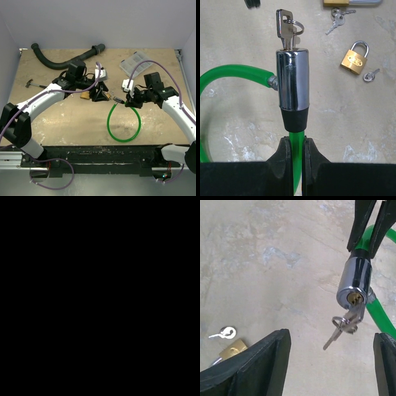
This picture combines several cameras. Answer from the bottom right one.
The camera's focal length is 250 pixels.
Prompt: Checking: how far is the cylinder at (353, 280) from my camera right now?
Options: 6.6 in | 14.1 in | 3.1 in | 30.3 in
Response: 6.6 in

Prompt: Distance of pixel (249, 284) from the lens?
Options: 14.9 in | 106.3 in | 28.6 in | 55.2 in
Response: 14.9 in

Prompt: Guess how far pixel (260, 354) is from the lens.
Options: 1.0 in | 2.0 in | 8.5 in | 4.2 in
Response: 4.2 in

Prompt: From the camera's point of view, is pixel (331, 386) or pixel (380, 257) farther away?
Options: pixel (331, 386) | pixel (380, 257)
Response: pixel (380, 257)

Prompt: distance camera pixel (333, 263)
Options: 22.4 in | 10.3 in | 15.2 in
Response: 15.2 in

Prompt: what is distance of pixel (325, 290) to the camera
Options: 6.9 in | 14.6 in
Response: 14.6 in

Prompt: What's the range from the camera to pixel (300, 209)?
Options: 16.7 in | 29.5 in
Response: 16.7 in

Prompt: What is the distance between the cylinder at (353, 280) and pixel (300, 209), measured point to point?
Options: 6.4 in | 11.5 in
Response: 11.5 in

